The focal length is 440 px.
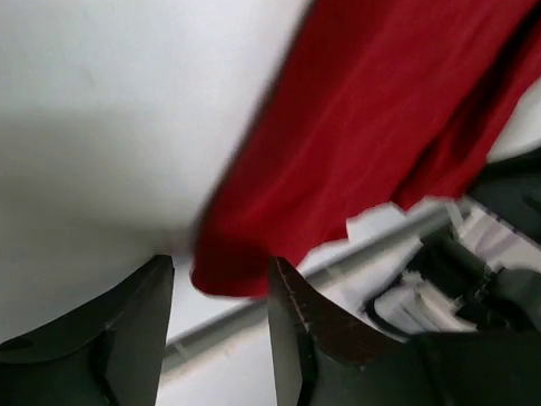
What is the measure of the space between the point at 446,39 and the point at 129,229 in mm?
135

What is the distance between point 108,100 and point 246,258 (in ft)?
0.293

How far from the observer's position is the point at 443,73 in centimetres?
19.4

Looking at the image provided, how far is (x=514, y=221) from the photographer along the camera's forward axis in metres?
0.336

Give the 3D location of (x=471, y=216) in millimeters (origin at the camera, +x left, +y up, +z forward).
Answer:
(-261, -18, 592)

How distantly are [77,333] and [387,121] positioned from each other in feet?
0.490

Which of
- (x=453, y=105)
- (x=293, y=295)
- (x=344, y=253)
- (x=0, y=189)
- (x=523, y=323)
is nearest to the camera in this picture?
(x=0, y=189)

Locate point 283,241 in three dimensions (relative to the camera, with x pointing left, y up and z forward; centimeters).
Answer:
(-0.5, -1.5, 16.9)

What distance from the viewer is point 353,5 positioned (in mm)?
115

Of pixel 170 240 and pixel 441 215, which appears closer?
pixel 170 240

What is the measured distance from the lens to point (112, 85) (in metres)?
0.084

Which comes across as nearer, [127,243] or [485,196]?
[127,243]

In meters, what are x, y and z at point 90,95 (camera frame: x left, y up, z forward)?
(0.035, 0.021, 0.082)

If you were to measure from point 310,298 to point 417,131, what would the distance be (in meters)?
0.147

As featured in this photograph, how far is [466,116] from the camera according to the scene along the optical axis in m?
0.252

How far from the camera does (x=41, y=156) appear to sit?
0.083 meters

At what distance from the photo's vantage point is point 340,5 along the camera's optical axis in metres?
0.114

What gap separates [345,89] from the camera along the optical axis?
0.426 feet

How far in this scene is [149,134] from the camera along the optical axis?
10.0 cm

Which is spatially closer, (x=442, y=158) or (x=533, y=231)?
(x=442, y=158)

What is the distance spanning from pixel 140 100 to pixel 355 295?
0.349 metres

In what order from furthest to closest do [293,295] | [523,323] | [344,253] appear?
[523,323]
[344,253]
[293,295]

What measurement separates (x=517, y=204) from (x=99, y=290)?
0.309 m
